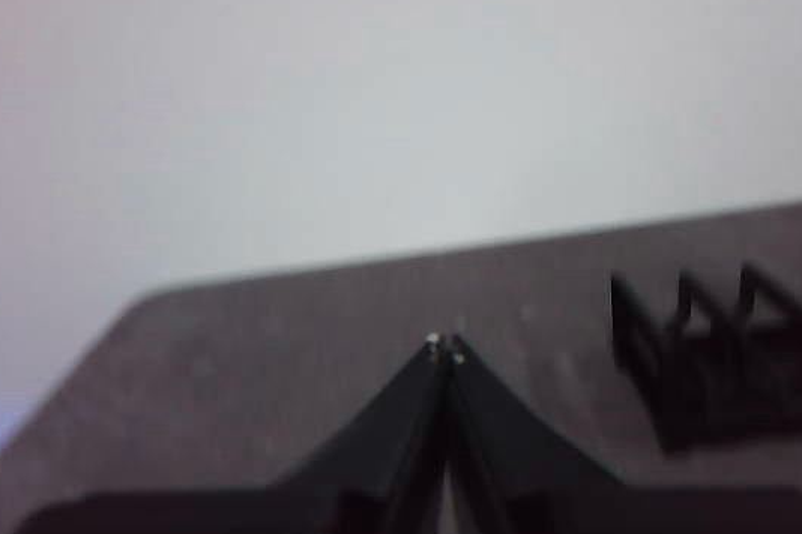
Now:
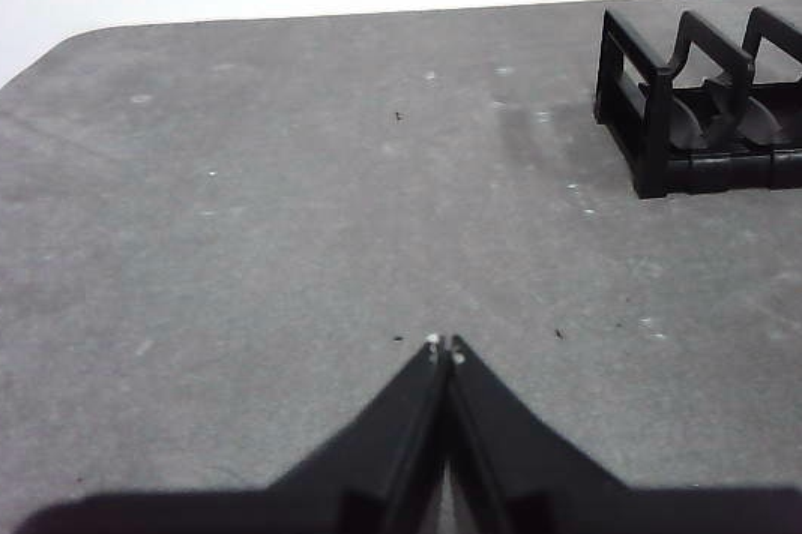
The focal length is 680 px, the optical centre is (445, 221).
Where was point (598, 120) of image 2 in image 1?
[618, 369]
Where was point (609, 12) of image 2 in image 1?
[614, 273]
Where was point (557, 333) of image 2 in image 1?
out of view
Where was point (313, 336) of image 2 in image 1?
out of view
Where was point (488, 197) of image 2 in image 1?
hidden
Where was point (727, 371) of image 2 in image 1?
out of view
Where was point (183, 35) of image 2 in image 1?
[237, 290]
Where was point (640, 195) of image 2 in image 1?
[665, 450]
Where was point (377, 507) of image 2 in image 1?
on the gripper
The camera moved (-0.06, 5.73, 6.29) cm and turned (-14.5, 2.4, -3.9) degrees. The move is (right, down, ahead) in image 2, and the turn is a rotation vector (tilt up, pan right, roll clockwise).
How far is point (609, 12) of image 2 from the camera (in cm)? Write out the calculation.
Same point in image 1: (614, 273)
Lens distortion: small
With the camera's turn undone = (614, 273) rotated by (14.5, -2.4, 3.9) degrees = (588, 111)
Shift in y = 111 - 12 = 99 px
Pixels from centre = 111 - 221 = -110 px
Depth = (focal length × move down - pixels from centre × move ahead) / shift = (680 × 5.73 - (-110) × 6.29) / 99 = (3896.4 - (-691.9)) / 99 = 4588.3 / 99 = 46.3 cm
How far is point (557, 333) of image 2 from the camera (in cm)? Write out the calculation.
Same point in image 1: out of view, so can't triangulate
Depth ≈ 30.9 cm
